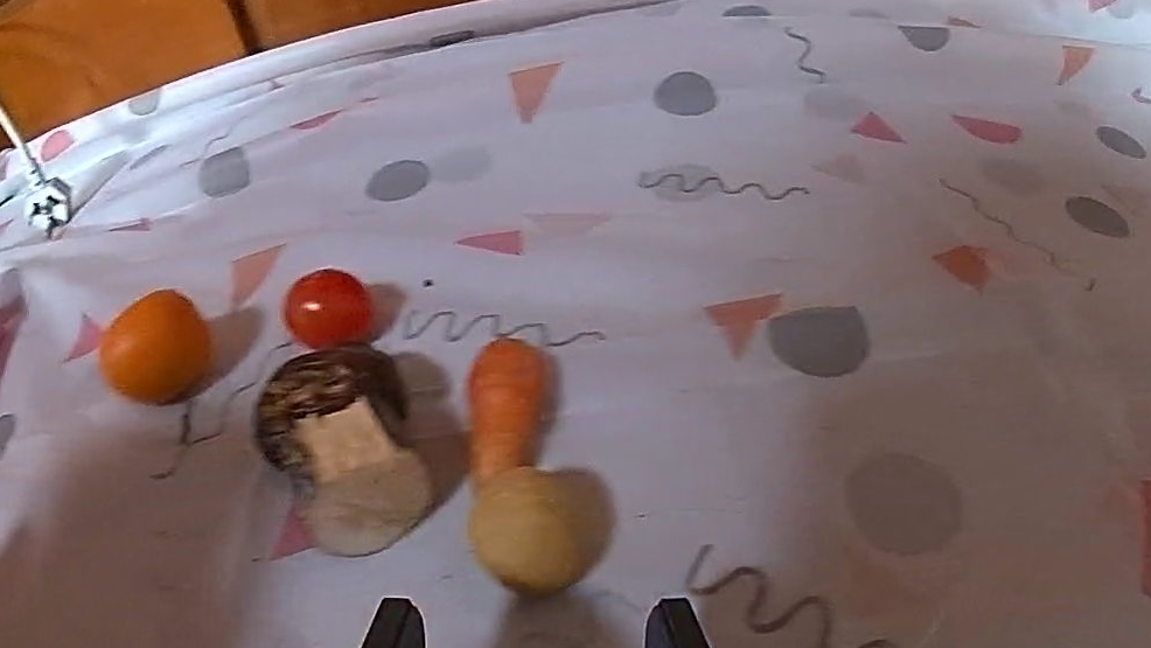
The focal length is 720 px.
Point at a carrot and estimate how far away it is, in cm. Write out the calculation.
Position in the image: (506, 382)
Opposite edges: (469, 410), (541, 410)
Apparent size = 541 - 469 = 72 px
Real size ≈ 1.8 cm
Depth = focal length · real size / apparent size = 720 · 1.8 / 72 = 18.0 cm
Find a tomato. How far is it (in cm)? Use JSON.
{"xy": [325, 308], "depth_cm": 22.2}
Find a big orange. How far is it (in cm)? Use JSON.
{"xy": [155, 350], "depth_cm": 21.3}
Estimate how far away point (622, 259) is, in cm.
24.0
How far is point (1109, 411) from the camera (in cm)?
15.8
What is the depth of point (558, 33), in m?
0.387
